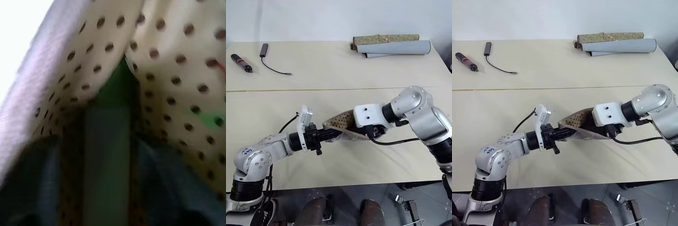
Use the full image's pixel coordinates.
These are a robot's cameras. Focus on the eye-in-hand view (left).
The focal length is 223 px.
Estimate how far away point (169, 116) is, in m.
0.093
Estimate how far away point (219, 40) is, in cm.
6.9
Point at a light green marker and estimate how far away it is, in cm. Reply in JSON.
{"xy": [106, 190], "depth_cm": 10.3}
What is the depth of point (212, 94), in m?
0.079
